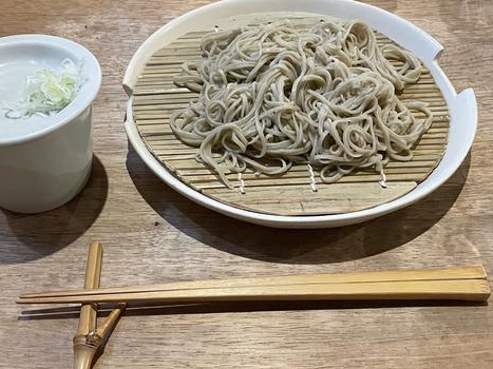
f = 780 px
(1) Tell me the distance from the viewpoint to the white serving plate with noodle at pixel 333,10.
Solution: From where the picture was taken, the white serving plate with noodle at pixel 333,10 is about 53.7 cm away.
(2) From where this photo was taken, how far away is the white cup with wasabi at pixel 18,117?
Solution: The distance between the lens and the white cup with wasabi at pixel 18,117 is 39.7 cm.
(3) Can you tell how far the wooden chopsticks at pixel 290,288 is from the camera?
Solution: Measured from the camera, the wooden chopsticks at pixel 290,288 is 38.7 cm away.
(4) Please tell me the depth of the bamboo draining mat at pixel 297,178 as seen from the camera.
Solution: Relative to the camera, the bamboo draining mat at pixel 297,178 sits at a depth of 42.9 cm.
